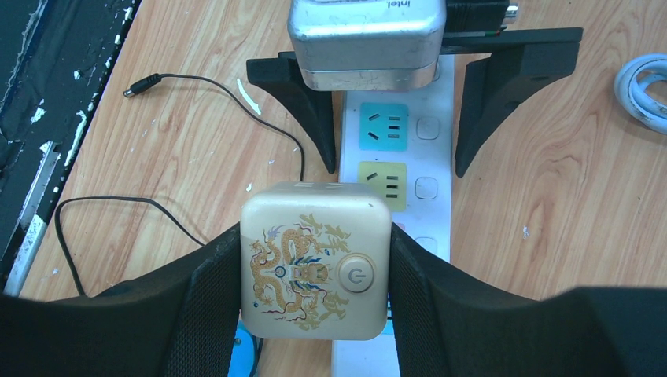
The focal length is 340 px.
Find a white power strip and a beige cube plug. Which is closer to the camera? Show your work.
White power strip: at (366, 357), depth: about 22.8 cm
Beige cube plug: at (315, 225), depth: about 12.1 cm
Comparison: 12.1 < 22.8
Closer to the camera: beige cube plug
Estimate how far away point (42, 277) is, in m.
0.261
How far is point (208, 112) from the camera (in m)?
0.268
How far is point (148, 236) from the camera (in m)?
0.263
